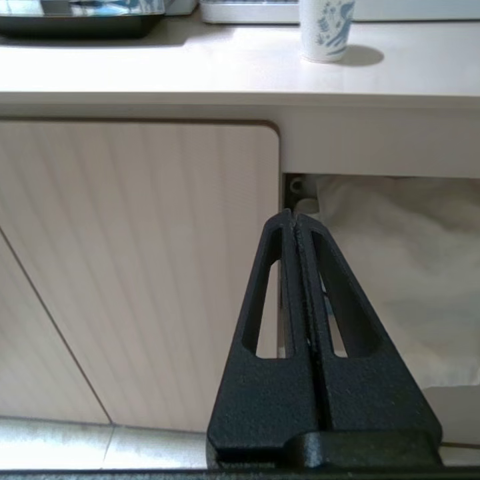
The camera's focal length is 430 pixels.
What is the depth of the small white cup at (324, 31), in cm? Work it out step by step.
Real span ≈ 5.5 cm
Endpoints: (301, 31), (349, 31)
Apparent span = 349 − 301 = 48 px
Distance from the camera = focal length × real span / apparent span = 430 × 5.5 / 48 = 49.3 cm
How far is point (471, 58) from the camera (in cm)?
51.5
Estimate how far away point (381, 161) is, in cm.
50.7
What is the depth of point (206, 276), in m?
0.650
